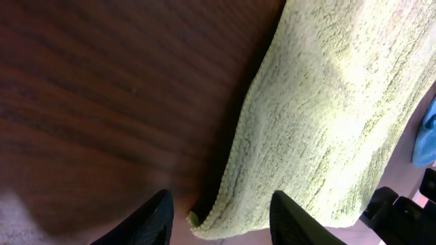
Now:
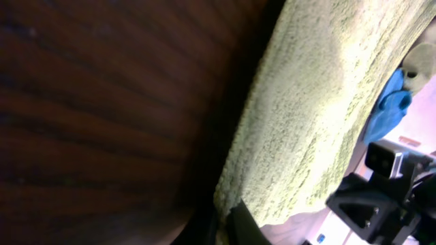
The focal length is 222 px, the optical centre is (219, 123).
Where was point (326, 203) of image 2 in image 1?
[358, 218]
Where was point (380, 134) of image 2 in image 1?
[432, 155]
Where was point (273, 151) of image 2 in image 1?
[280, 153]
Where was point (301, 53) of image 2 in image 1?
[298, 78]
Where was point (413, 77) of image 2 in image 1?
out of view
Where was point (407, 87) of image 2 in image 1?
out of view
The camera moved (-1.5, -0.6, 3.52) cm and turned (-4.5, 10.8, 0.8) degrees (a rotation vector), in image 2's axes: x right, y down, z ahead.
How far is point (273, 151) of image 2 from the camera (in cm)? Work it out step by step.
Same point in image 1: (280, 153)
Lens distortion: small
Without the rotation = (280, 153) rotated by (4.5, -10.8, -0.8) degrees = (237, 134)
Disparity in x = 237 - 273 = -36 px
Pixels from centre = 237 - 219 = 18 px
Depth = (focal length × move right - pixels from centre × move ahead) / disparity = (222 × (-1.5) - 18 × 3.52) / (-36) = (-333 - 63.36) / (-36) = -396.36 / (-36) = 11.0 cm
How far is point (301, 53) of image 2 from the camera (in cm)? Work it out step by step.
Same point in image 1: (298, 78)
Lens distortion: small
Without the rotation = (298, 78) rotated by (4.5, -10.8, -0.8) degrees = (254, 61)
Disparity in x = 254 - 301 = -47 px
Pixels from centre = 254 - 219 = 35 px
Depth = (focal length × move right - pixels from centre × move ahead) / disparity = (222 × (-1.5) - 35 × 3.52) / (-47) = (-333 - 123.2) / (-47) = -456.2 / (-47) = 9.7 cm
